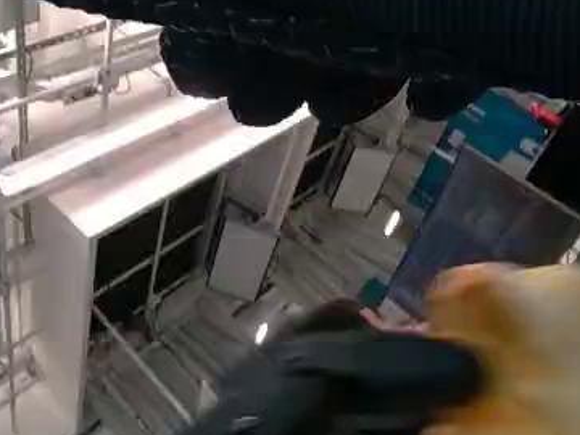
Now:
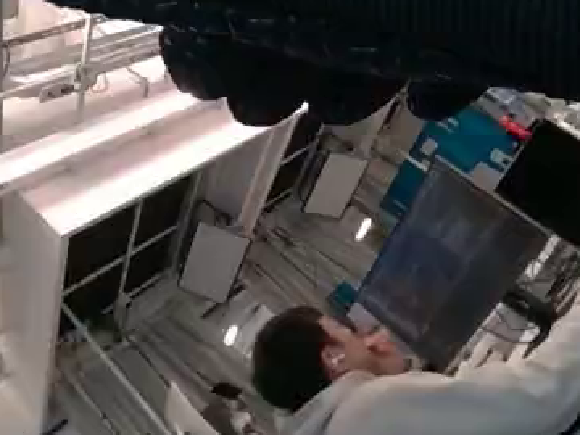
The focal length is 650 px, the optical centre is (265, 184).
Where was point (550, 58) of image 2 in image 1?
on the gripper
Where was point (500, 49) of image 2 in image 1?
on the gripper
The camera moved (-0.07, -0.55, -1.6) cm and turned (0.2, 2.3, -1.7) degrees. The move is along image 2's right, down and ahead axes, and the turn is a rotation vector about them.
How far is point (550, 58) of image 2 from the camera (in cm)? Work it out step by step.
Same point in image 1: it moves with the camera, so can't triangulate
Depth ≈ 6.1 cm
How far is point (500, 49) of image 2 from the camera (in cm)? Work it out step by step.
Same point in image 1: it moves with the camera, so can't triangulate
Depth ≈ 6.4 cm
